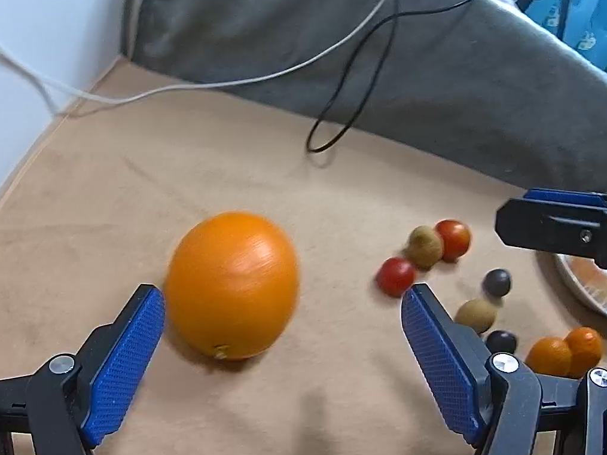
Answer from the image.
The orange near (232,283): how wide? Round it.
6 cm or so.
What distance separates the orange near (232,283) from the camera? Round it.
It's 15 cm away.
